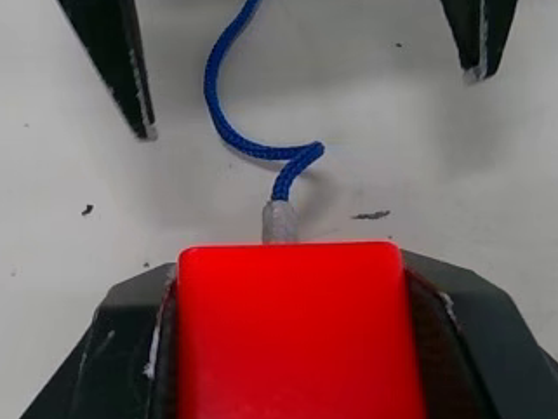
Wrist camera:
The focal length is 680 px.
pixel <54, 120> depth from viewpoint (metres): 0.13
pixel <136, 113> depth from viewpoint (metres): 0.10
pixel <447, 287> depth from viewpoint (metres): 0.08
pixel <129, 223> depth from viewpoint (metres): 0.12
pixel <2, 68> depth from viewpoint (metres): 0.14
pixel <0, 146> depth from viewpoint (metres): 0.13
